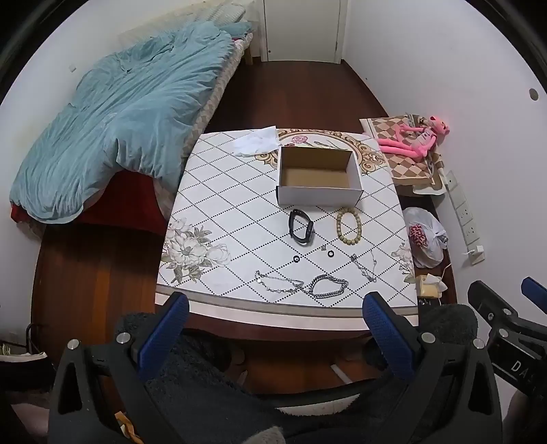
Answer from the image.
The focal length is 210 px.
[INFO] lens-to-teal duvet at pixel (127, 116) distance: 415 mm
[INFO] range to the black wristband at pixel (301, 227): 449 mm
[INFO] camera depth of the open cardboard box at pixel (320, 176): 505 mm
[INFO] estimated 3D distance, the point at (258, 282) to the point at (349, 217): 247 mm
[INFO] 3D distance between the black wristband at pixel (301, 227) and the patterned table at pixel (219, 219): 184 mm
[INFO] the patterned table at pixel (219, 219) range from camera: 464 mm
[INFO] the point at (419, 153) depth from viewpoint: 799 mm
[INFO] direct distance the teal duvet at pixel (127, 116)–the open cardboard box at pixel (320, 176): 570 mm
